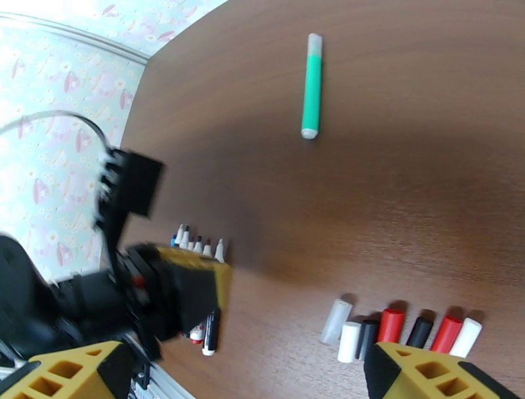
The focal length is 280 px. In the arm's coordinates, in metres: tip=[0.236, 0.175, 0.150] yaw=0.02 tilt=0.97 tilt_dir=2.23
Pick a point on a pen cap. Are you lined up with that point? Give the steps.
Pen cap: at (340, 312)
Where the gripper would land if lowered straight down: (377, 315)
Offset right in the picture ≈ -0.029 m
Offset up in the picture ≈ 0.005 m
Picture right, in the arm's axes = (cos(yaw), sin(yaw)) = (cos(0.02), sin(0.02)) = (1.000, 0.020)
Picture up, in the arm's axes = (-sin(yaw), cos(yaw)) = (-0.020, 1.000)
Move = offset right × picture right + offset up × picture up = -0.029 × (1.000, 0.020) + 0.005 × (-0.020, 1.000) = (-0.029, 0.004) m
New position = tip + move = (0.236, 0.175) + (-0.029, 0.004) = (0.207, 0.179) m
Length of the move = √((-0.029)² + 0.004²) = 0.029 m
Lined up (within 0.02 m)? 0.029 ≥ 0.02, so no
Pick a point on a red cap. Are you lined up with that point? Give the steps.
Red cap: at (392, 317)
Where the gripper would land if lowered straight down: (377, 315)
Offset right in the picture ≈ 0.017 m
Offset up in the picture ≈ 0.000 m
Picture right, in the arm's axes = (cos(yaw), sin(yaw)) = (cos(0.02), sin(0.02)) = (1.000, 0.020)
Picture up, in the arm's axes = (-sin(yaw), cos(yaw)) = (-0.020, 1.000)
Move = offset right × picture right + offset up × picture up = 0.017 × (1.000, 0.020) + 0.000 × (-0.020, 1.000) = (0.017, 0.000) m
New position = tip + move = (0.236, 0.175) + (0.017, 0.000) = (0.253, 0.175) m
Length of the move = √(0.017² + 0.000²) = 0.017 m
Lined up (within 0.02 m)? 0.017 < 0.02, so yes
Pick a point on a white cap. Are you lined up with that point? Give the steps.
White cap: at (350, 329)
Where the gripper would land if lowered straight down: (377, 315)
Offset right in the picture ≈ -0.018 m
Offset up in the picture ≈ -0.009 m
Picture right, in the arm's axes = (cos(yaw), sin(yaw)) = (cos(0.02), sin(0.02)) = (1.000, 0.020)
Picture up, in the arm's axes = (-sin(yaw), cos(yaw)) = (-0.020, 1.000)
Move = offset right × picture right + offset up × picture up = -0.018 × (1.000, 0.020) + (-0.009) × (-0.020, 1.000) = (-0.018, -0.009) m
New position = tip + move = (0.236, 0.175) + (-0.018, -0.009) = (0.218, 0.166) m
Length of the move = √((-0.018)² + (-0.009)²) = 0.02012 m
Lined up (within 0.02 m)? 0.02012 ≥ 0.02, so no
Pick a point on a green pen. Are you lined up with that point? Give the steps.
Green pen: at (312, 83)
Where the gripper would land if lowered straight down: (377, 315)
Offset right in the picture ≈ -0.029 m
Offset up in the picture ≈ 0.220 m
Picture right, in the arm's axes = (cos(yaw), sin(yaw)) = (cos(0.02), sin(0.02)) = (1.000, 0.020)
Picture up, in the arm's axes = (-sin(yaw), cos(yaw)) = (-0.020, 1.000)
Move = offset right × picture right + offset up × picture up = -0.029 × (1.000, 0.020) + 0.220 × (-0.020, 1.000) = (-0.033, 0.219) m
New position = tip + move = (0.236, 0.175) + (-0.033, 0.219) = (0.203, 0.394) m
Length of the move = √((-0.033)² + 0.219²) = 0.221 m
Lined up (within 0.02 m)? 0.221 ≥ 0.02, so no
